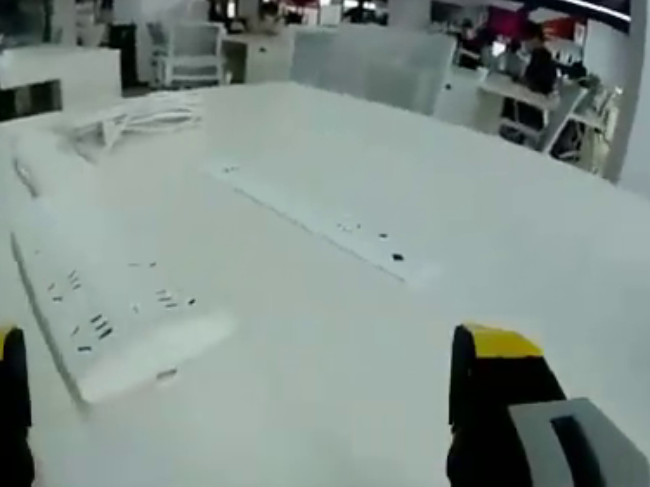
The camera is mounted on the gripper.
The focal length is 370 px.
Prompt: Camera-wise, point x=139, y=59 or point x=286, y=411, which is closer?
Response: point x=286, y=411

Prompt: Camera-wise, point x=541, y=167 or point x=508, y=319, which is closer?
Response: point x=508, y=319

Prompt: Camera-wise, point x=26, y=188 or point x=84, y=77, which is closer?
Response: point x=26, y=188

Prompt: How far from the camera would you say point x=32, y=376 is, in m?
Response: about 0.147 metres

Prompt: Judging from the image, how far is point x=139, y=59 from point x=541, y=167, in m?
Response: about 4.695 metres

